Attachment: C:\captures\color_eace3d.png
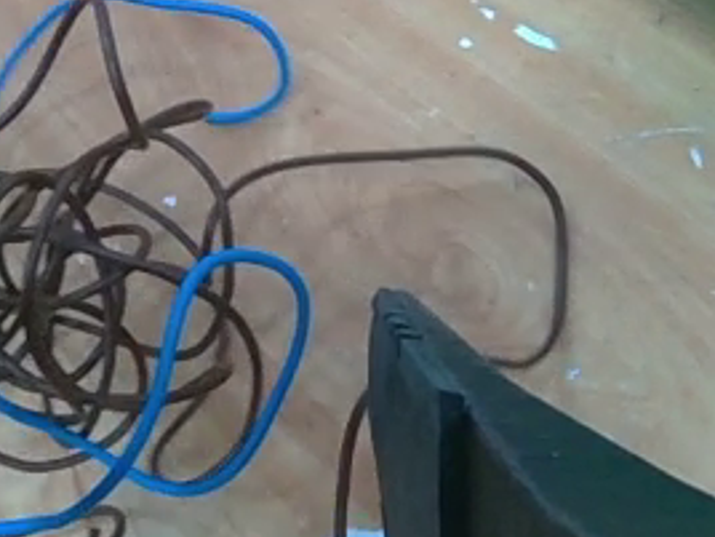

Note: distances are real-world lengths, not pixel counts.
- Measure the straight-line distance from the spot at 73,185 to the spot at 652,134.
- Somewhere around 11.1 cm.
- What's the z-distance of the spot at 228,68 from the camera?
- It's about 23.7 cm away.
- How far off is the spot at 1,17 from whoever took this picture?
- I'd say 25.3 cm.
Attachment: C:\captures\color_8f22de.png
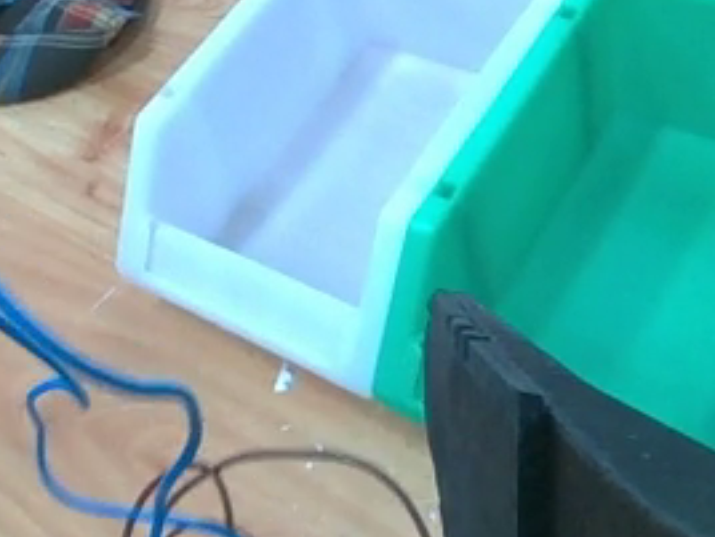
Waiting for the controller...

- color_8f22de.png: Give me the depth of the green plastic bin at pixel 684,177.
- Approximately 46.3 cm.
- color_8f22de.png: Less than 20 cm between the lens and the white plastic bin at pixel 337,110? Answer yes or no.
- no
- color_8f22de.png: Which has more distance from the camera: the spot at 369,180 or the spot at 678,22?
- the spot at 369,180
